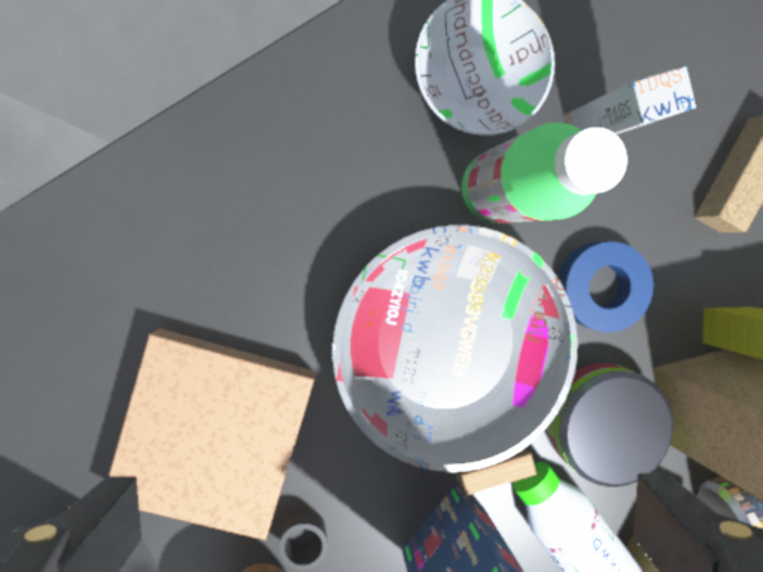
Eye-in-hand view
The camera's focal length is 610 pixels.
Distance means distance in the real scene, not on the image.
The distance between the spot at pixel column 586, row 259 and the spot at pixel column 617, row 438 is 129 millimeters.
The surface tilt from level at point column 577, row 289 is 0 deg.
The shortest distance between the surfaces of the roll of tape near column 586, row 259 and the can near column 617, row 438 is 26 millimeters.
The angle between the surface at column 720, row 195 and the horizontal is 89 deg.
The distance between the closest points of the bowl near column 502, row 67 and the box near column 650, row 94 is 27 millimeters.
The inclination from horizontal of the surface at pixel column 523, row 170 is 67 deg.
